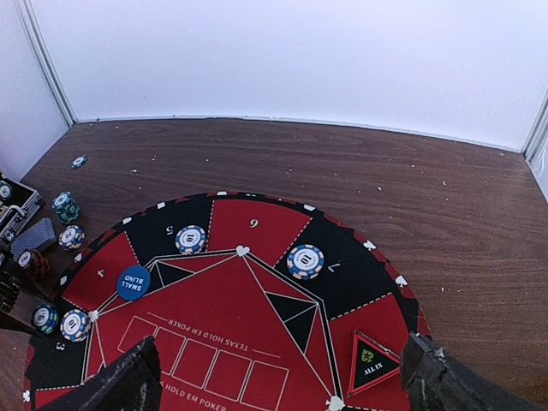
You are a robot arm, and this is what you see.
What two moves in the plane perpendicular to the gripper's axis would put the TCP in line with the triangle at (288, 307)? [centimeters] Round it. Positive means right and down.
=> 1, 13
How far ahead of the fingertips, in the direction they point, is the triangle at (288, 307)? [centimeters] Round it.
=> 16
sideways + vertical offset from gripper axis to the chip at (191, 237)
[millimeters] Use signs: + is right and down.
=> -111, 94
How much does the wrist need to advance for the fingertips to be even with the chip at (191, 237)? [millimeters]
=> 243
